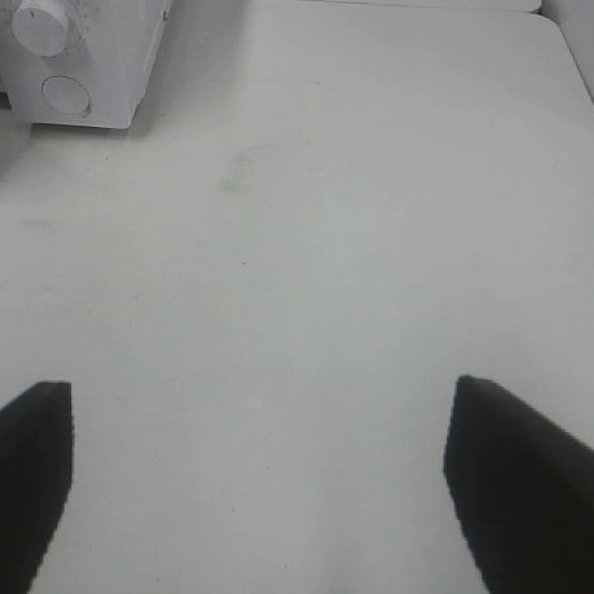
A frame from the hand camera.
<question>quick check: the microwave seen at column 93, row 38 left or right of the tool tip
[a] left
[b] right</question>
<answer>[a] left</answer>
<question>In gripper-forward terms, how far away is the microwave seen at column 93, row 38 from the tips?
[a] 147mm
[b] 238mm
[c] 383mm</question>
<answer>[c] 383mm</answer>
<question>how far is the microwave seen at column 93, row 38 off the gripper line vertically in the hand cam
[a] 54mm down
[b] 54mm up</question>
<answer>[b] 54mm up</answer>
